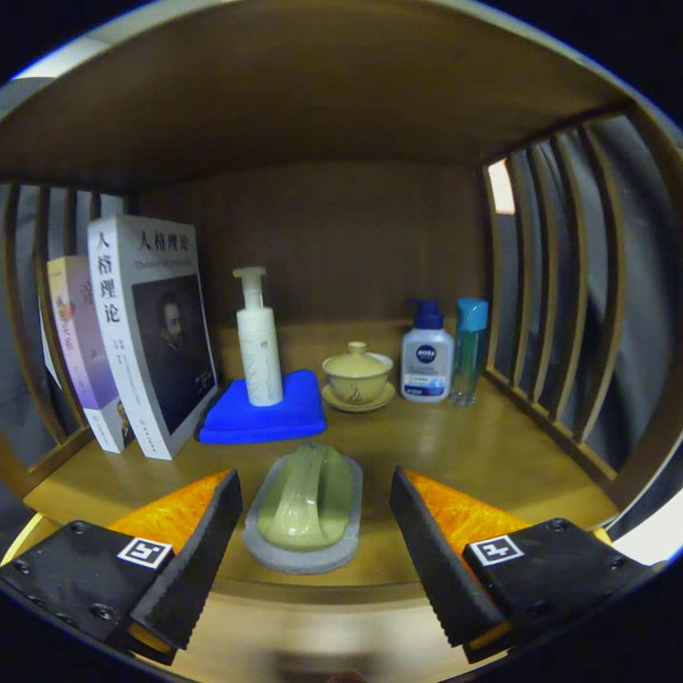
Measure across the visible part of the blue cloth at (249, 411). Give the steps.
Physical size: about 12.9 cm
Edge pixels: (205, 418), (320, 401)
Apparent size = sqrt((320 - 205)^2 + (418 - 401)^2) = 116 px
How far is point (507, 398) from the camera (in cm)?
34.2
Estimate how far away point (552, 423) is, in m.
0.246
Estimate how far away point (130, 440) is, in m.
0.293
